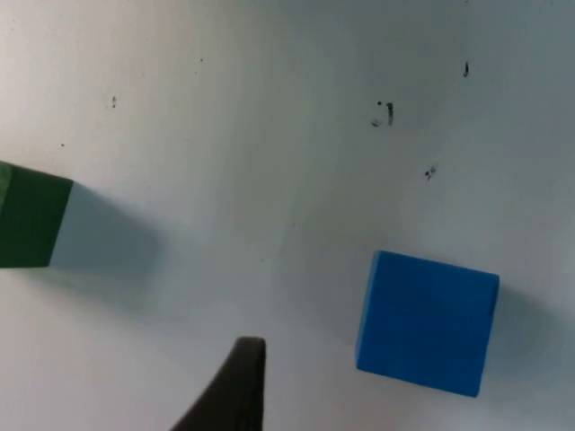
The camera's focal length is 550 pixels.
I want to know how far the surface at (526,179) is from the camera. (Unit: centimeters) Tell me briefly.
The camera is 27.0 centimeters from the surface at (526,179).
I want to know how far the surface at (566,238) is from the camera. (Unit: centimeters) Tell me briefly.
The camera is 26.5 centimeters from the surface at (566,238).
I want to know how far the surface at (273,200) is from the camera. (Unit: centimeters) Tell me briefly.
The camera is 28.5 centimeters from the surface at (273,200).
